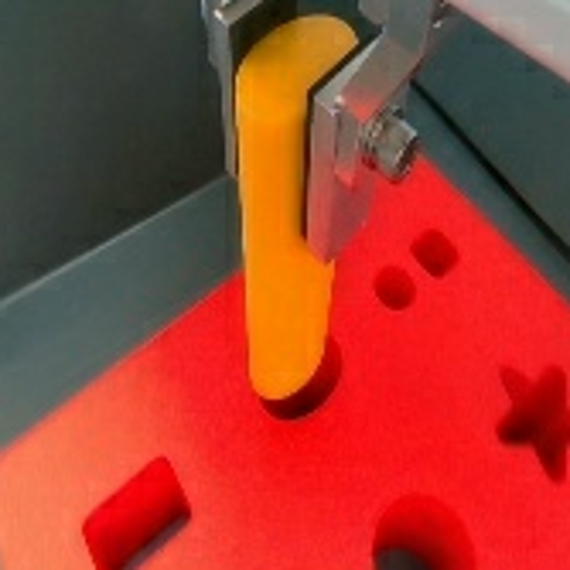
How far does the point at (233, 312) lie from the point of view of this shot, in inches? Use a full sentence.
The camera sees the point at (233, 312) at a depth of 9.1 inches.

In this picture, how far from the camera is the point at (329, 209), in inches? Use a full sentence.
Looking through the camera, the point at (329, 209) is about 5.2 inches away.

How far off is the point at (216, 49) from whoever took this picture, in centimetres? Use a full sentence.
The distance from the camera to the point at (216, 49) is 13.6 centimetres.

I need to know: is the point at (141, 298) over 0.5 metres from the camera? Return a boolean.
false

